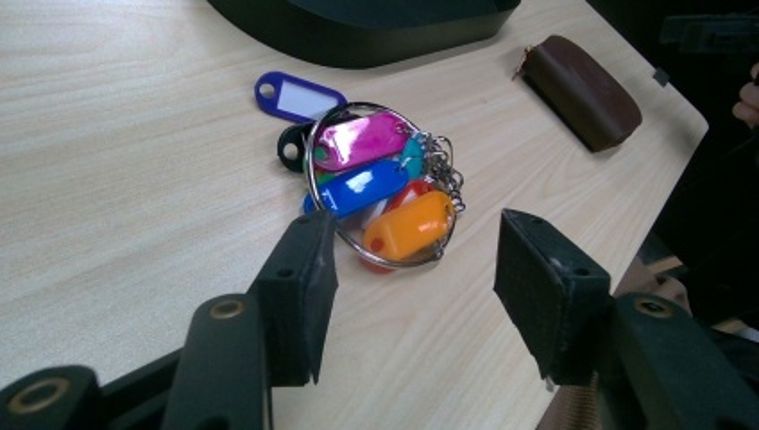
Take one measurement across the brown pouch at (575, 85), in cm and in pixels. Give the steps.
True size ≈ 9.9 cm
Edge pixels: (538, 45), (625, 139)
Size in pixels = √((625 − 538)² + (139 − 45)²) = 128 px
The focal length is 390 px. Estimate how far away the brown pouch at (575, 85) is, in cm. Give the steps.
Distance from the camera = focal length × true size ÷ size in pixels = 390 × 9.9 ÷ 128 = 30.2 cm
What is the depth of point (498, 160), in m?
0.25
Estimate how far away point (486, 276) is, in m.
0.20
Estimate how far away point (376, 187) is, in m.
0.17
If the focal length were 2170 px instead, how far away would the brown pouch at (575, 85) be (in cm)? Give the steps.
Distance from the camera = focal length × true size ÷ size in pixels = 2170 × 9.9 ÷ 128 = 167.8 cm
